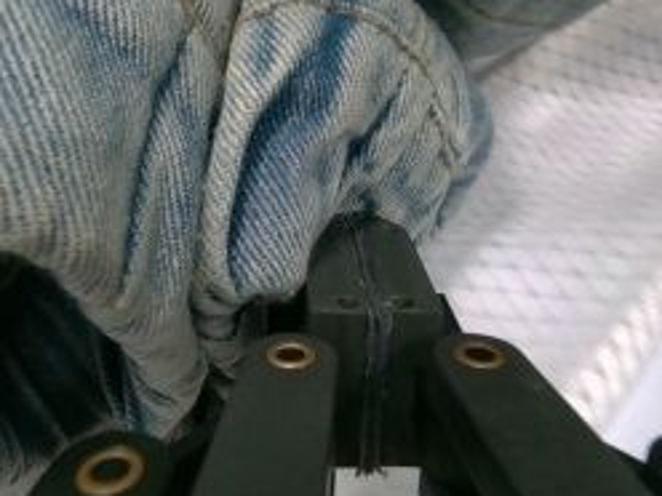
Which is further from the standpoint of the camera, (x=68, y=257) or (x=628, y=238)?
(x=628, y=238)

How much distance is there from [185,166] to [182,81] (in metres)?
0.011

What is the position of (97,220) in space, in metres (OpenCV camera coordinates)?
(-0.026, -0.003, 0.063)

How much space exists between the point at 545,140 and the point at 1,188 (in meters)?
0.161

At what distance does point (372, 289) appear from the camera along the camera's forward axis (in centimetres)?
8.6

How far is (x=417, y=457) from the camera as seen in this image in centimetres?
8.4

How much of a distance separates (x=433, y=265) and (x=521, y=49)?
0.100 metres

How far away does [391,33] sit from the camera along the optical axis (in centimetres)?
9.3

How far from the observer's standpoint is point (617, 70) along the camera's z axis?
20.3 cm

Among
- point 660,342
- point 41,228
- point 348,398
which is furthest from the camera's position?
point 660,342

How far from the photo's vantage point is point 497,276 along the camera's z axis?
0.493ft

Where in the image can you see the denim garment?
(124, 137)

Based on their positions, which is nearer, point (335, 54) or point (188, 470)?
point (188, 470)

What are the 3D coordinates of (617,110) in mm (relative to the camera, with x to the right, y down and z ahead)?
(94, -46, 197)

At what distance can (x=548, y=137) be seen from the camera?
18.6 centimetres

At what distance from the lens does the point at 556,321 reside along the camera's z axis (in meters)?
0.143

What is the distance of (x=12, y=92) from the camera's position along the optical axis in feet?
0.222

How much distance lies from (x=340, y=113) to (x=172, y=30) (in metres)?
0.027
